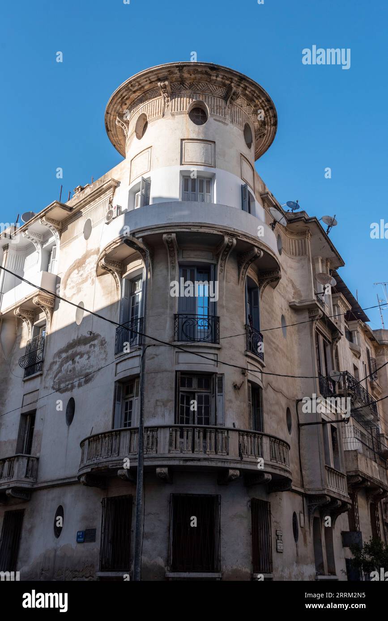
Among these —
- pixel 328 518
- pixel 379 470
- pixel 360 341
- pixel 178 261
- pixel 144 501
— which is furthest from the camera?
pixel 360 341

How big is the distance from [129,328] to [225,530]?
25.5 feet

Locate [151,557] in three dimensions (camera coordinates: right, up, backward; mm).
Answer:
(-1231, -7251, -16656)

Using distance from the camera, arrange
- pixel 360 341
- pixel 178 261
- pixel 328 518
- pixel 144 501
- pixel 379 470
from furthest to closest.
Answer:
pixel 360 341, pixel 379 470, pixel 328 518, pixel 178 261, pixel 144 501

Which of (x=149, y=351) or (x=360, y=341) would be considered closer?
(x=149, y=351)

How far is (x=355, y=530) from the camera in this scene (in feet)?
94.5

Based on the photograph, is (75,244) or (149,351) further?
(75,244)

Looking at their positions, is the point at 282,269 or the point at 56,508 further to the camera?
the point at 282,269

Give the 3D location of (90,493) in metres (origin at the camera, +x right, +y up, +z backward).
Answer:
(-3.60, -6.37, -19.73)

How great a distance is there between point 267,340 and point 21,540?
12.8m

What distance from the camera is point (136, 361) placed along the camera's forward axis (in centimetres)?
1962

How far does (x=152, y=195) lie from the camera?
21750 millimetres

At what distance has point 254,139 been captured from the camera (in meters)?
25.0

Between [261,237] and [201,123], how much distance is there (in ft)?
18.1

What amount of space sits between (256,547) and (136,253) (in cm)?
1112

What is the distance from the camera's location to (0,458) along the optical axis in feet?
82.1

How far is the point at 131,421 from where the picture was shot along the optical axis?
19406 mm

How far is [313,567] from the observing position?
21.7 metres

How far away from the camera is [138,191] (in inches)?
911

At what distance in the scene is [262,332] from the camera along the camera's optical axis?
2222 centimetres

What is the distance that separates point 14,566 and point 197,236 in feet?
49.7

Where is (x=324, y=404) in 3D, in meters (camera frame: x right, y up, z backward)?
(5.69, -4.08, -24.78)

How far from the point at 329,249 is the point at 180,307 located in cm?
1257
